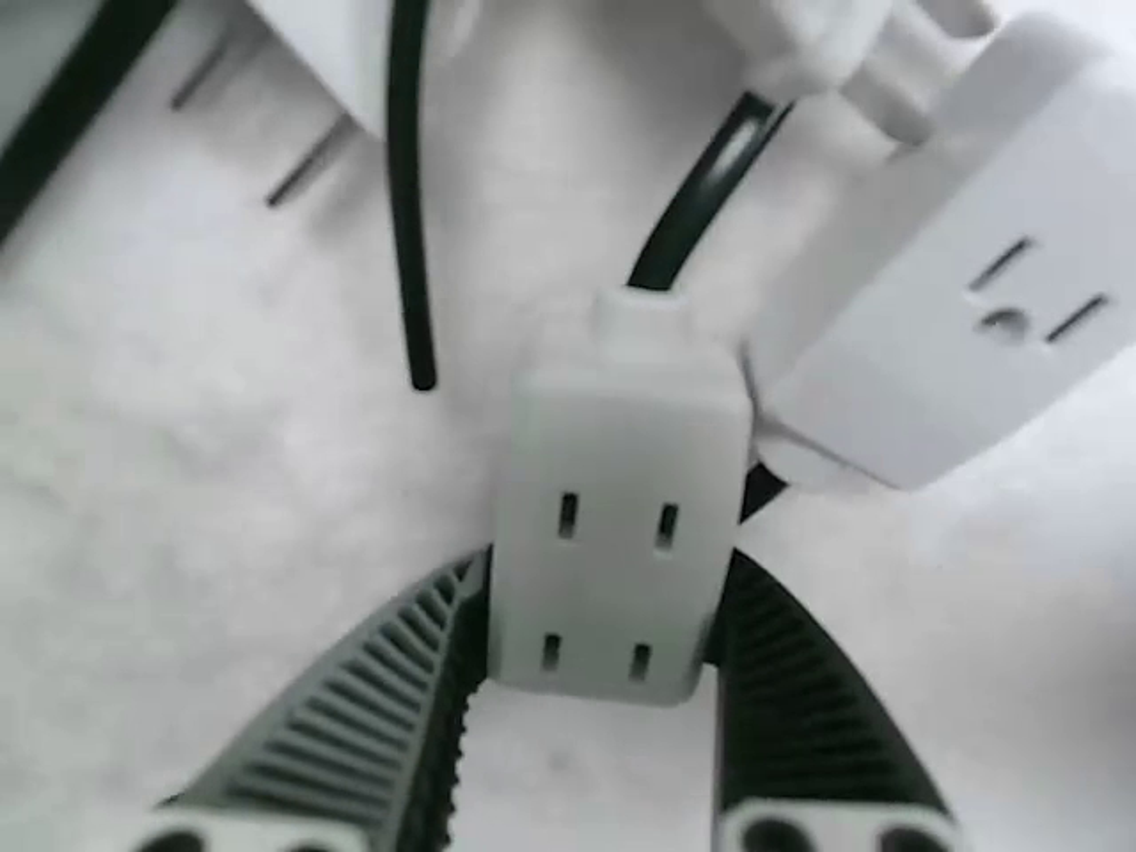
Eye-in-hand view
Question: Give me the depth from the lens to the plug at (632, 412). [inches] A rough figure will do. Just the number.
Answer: 3

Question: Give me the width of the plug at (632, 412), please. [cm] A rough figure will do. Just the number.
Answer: 3

